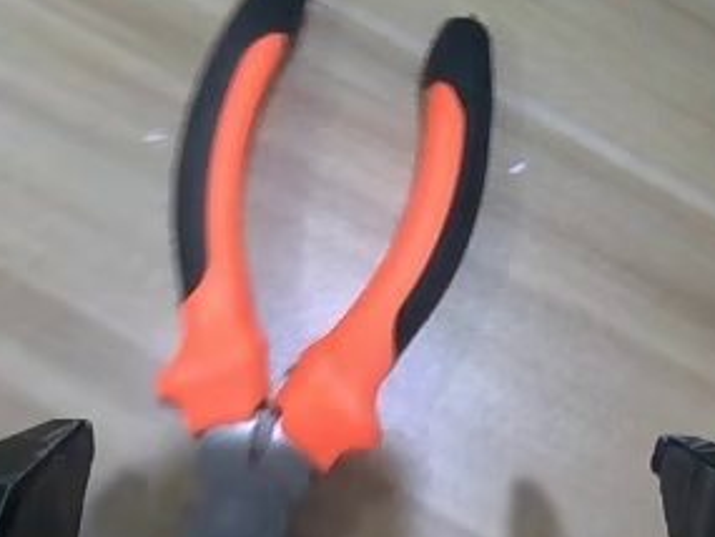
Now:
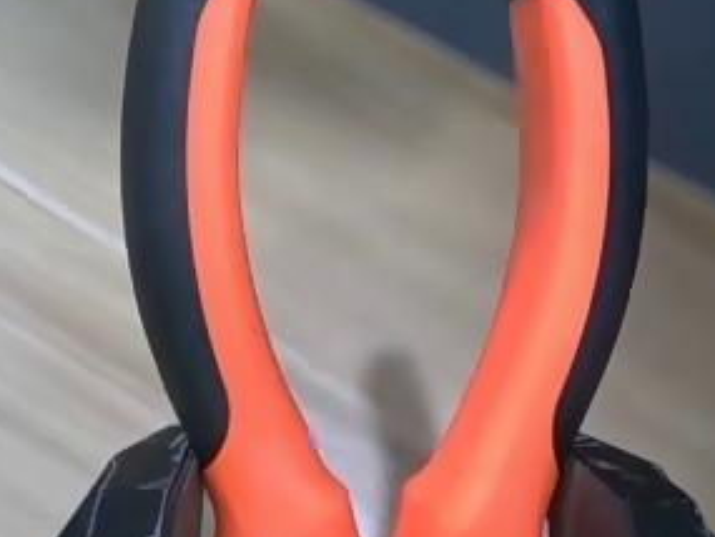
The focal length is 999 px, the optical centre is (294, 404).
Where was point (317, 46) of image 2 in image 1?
out of view
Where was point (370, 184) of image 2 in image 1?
out of view
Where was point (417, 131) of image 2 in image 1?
out of view
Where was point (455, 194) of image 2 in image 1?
out of view
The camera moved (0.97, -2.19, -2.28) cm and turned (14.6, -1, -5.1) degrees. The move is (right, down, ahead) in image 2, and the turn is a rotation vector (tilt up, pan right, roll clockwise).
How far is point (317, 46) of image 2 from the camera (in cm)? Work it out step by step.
Match in image 1: out of view, so can't triangulate
Estimated depth ≈ 28.2 cm
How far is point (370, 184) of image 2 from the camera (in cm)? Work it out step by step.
Match in image 1: out of view, so can't triangulate
Estimated depth ≈ 26.6 cm
